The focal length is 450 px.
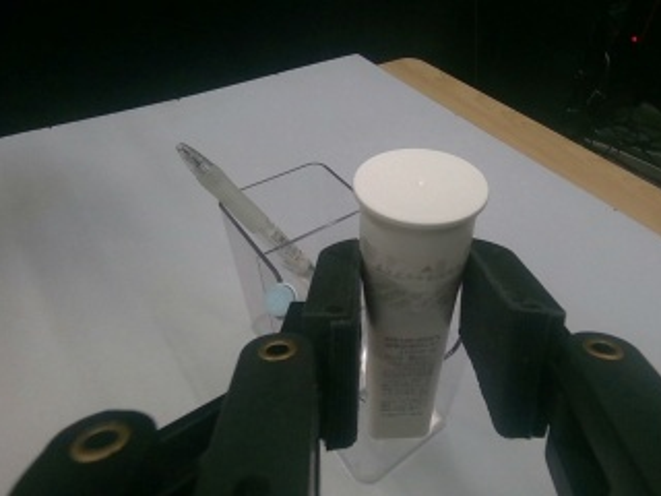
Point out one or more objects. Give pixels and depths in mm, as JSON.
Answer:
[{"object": "tube", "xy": [420, 280], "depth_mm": 80}, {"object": "pen", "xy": [236, 211], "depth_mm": 223}]

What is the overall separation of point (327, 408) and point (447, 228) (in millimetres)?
34

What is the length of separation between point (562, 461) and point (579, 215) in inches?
14.14

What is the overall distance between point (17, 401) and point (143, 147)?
0.263 metres

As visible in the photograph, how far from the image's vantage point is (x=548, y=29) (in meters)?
1.458

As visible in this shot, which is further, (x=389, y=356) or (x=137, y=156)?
(x=137, y=156)

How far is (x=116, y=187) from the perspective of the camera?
1.331 ft

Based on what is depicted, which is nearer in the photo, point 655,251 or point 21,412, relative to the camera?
point 21,412

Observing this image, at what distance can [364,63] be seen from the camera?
0.600 m

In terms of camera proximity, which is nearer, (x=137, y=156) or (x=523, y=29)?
(x=137, y=156)

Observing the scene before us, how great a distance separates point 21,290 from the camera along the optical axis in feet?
1.058

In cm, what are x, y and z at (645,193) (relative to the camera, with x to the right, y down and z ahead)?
(31.0, -5.4, 41.8)

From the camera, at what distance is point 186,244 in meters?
0.352

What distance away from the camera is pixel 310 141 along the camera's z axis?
45.8 centimetres

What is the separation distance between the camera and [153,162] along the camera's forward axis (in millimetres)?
433

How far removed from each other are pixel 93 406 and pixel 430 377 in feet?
0.744

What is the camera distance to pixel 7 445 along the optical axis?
24.6 cm

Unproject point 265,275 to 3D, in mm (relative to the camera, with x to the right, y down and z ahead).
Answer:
(-28, 12, 202)
